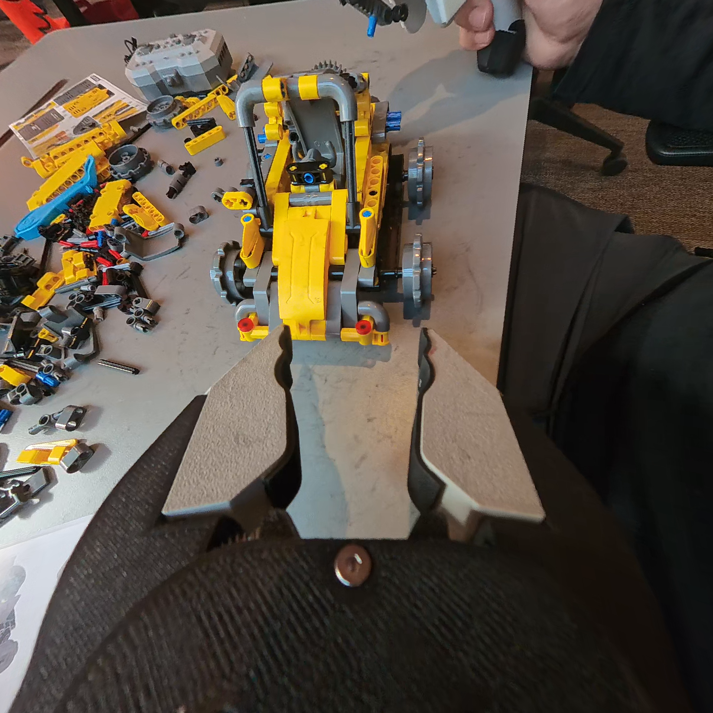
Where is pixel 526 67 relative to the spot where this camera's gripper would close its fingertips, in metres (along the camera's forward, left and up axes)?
(0.107, -0.147, 0.235)

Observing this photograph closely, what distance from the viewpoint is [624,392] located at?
0.593 feet

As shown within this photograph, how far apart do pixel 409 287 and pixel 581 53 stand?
263 millimetres

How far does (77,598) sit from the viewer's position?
0.049 metres

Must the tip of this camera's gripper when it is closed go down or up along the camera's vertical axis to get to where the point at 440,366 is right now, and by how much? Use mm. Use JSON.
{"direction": "down", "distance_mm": 18}

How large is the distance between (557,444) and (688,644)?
0.343ft

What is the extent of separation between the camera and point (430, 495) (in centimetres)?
7.1

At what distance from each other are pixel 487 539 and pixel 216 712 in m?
0.049

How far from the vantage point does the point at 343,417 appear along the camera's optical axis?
164 mm

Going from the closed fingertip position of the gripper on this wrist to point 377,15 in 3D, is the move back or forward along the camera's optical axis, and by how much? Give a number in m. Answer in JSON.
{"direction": "forward", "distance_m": 0.038}

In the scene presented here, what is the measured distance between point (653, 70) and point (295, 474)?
0.383 metres

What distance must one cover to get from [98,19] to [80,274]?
2627 millimetres

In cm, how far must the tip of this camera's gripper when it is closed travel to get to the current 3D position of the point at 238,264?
8.3

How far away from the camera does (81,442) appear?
0.183m

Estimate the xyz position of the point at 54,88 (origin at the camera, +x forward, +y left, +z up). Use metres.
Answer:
(0.407, 0.412, 0.365)

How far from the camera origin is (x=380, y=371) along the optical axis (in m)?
0.171

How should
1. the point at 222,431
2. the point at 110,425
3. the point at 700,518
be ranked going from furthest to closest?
the point at 110,425, the point at 700,518, the point at 222,431

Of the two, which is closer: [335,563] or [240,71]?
[335,563]

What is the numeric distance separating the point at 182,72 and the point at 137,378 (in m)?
0.327

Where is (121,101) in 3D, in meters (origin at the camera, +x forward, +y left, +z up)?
(0.355, 0.279, 0.303)

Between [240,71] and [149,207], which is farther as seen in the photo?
[240,71]

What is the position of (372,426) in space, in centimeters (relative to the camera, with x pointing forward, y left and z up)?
(16.0, -0.8, -3.7)

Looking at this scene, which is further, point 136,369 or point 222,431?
point 136,369

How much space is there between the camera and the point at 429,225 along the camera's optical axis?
0.207 m

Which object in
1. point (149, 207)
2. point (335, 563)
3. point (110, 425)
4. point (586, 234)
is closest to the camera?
point (335, 563)

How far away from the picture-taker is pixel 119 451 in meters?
0.177

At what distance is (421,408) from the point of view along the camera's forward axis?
0.286ft
